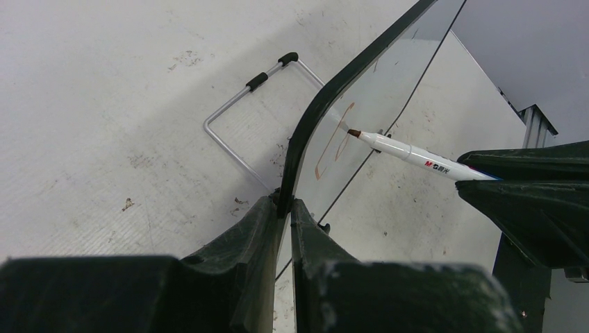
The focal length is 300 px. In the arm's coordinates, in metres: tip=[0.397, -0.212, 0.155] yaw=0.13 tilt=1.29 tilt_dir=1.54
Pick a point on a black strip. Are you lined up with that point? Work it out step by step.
Black strip: pixel (258, 80)
Where the gripper would land, going straight down: (210, 239)
Gap right in the image: about 0.032 m
Gap up in the image: about 0.177 m
Image right, in the arm's axes = (cos(yaw), sin(yaw)) = (cos(0.13), sin(0.13)) = (0.992, 0.130)
Image up, in the arm's axes = (-sin(yaw), cos(yaw)) = (-0.130, 0.992)
Move = gap right * image right + gap up * image up = 0.032 * (0.992, 0.130) + 0.177 * (-0.130, 0.992) = (0.009, 0.180) m
Goal = tip + move = (0.397, -0.212) + (0.009, 0.180) = (0.406, -0.032) m
Length of the move = sqrt(0.009^2 + 0.180^2) = 0.180 m
Lined up (within 0.02 m)? 0.180 >= 0.02, so no
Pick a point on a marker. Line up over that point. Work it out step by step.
Marker: pixel (410, 152)
Where the gripper would land, going straight down: (210, 239)
Gap right in the image: about 0.060 m
Gap up in the image: about 0.029 m
Image right, in the arm's axes = (cos(yaw), sin(yaw)) = (cos(0.13), sin(0.13)) = (0.992, 0.130)
Image up, in the arm's axes = (-sin(yaw), cos(yaw)) = (-0.130, 0.992)
Move = gap right * image right + gap up * image up = 0.060 * (0.992, 0.130) + 0.029 * (-0.130, 0.992) = (0.056, 0.037) m
Goal = tip + move = (0.397, -0.212) + (0.056, 0.037) = (0.453, -0.175) m
Length of the move = sqrt(0.056^2 + 0.037^2) = 0.067 m
Already lined up (within 0.02 m)? 0.067 >= 0.02, so no
